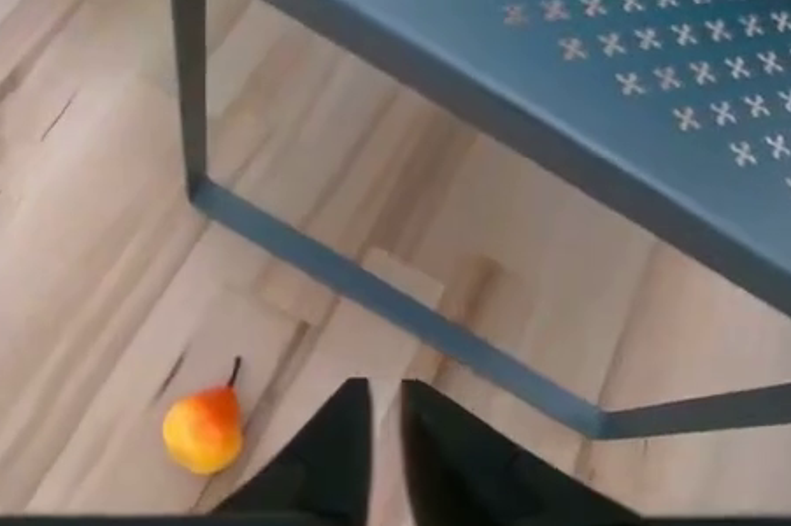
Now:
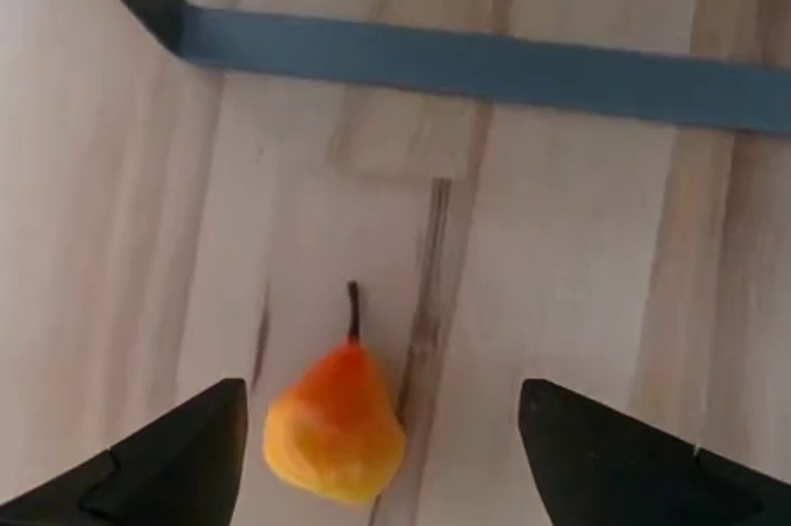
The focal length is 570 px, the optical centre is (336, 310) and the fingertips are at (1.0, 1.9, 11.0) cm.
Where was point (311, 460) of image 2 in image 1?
[192, 436]
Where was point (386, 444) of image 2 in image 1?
[233, 441]
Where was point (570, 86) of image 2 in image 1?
[380, 301]
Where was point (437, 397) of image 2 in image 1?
[263, 434]
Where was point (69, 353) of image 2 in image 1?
[42, 335]
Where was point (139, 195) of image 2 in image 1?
[133, 262]
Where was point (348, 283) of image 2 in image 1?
[236, 356]
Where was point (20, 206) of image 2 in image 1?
[52, 235]
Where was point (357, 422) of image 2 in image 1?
[223, 424]
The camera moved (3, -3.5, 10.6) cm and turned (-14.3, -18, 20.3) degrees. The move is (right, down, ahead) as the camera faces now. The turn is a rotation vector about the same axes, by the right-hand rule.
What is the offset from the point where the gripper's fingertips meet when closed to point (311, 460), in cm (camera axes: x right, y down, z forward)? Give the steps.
Match in image 1: (192, 436)
Lens distortion: small
With the camera's turn undone = (192, 436) rotated by (14.3, 18, -20.3) degrees = (398, 301)
Shift in y = 301 - 460 = -159 px
Pixels from centre = 301 - 310 = -9 px
Depth = (focal length · move down - pixels from centre · move ahead) / shift = (570 · (-3.5) - (-9) · 10.6) / (-159) = (-1995 - (-95.4)) / (-159) = -1899.6 / (-159) = 11.9 cm
Right of the camera = (x - centre x) · depth / focal length = (311 - 336) · 11.9 / 570 = -0.5 cm
Down from the camera = (y - centre y) · depth / focal length = (460 - 310) · 11.9 / 570 = 3.1 cm
From the fingertips = (right, down, depth) - fingertips = (-0.5, 3.1, 11.9) - (1.0, 1.9, 11.0) = (-1.5, 1.2, 0.9) cm
Between the fingers? maybe
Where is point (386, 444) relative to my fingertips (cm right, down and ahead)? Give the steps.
Match in image 1: (233, 441)
Lens distortion: small
With the camera's turn undone = (233, 441) rotated by (14.3, 18, -20.3) degrees = (437, 294)
Shift in y = 294 - 444 = -150 px
Pixels from centre = 294 - 310 = -16 px
Depth = (focal length · move down - pixels from centre · move ahead) / shift = (570 · (-3.5) - (-16) · 10.6) / (-150) = (-1995 - (-169.6)) / (-150) = -1825.4 / (-150) = 12.2 cm
Right of the camera = (x - centre x) · depth / focal length = (386 - 336) · 12.2 / 570 = 1.1 cm
Down from the camera = (y - centre y) · depth / focal length = (444 - 310) · 12.2 / 570 = 2.9 cm
From the fingertips = (right, down, depth) - fingertips = (1.1, 2.9, 12.2) - (1.0, 1.9, 11.0) = (0.1, 1.0, 1.2) cm
Between the fingers? maybe
